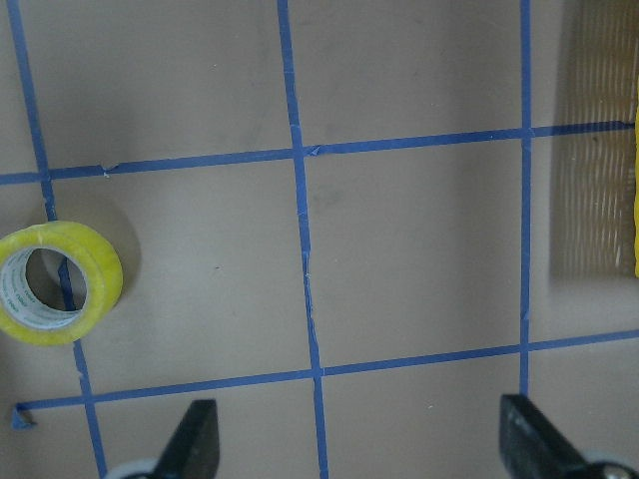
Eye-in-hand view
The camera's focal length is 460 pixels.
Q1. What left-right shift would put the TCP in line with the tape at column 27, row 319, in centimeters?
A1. 28.7 centimeters to the left to line up with the tape at column 27, row 319.

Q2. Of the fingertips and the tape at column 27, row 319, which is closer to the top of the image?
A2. The tape at column 27, row 319 is closer to the top edge than the fingertips.

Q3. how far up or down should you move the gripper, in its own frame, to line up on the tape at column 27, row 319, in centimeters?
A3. The gripper's vertical error to the tape at column 27, row 319, expressed in its own frame, is 4.7 centimeters down.

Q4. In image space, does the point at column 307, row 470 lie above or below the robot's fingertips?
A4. In the shot, the point at column 307, row 470 is below the robot's fingertips.

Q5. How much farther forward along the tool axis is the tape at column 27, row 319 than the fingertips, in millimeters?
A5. Close to 267 millimeters.

